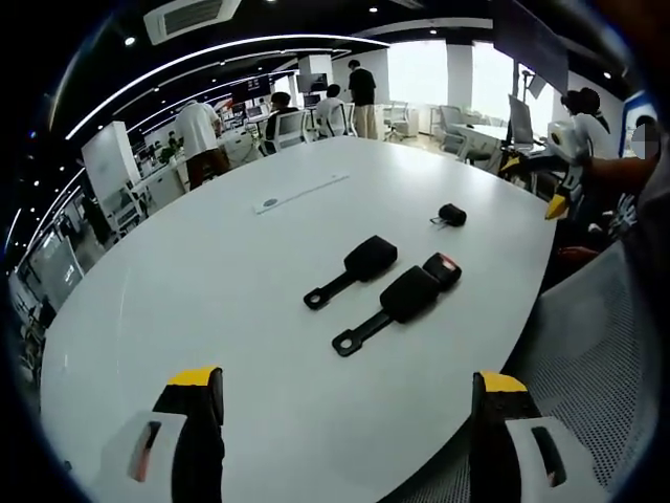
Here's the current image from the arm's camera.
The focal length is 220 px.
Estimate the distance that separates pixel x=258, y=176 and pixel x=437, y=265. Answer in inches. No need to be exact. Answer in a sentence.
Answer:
My estimate is 28 inches.
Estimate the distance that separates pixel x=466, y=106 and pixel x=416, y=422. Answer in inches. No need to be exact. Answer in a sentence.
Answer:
My estimate is 178 inches.
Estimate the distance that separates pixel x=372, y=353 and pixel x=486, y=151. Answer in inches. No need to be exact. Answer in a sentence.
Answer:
My estimate is 96 inches.
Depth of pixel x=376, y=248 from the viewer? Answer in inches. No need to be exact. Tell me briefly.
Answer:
About 13 inches from the camera.
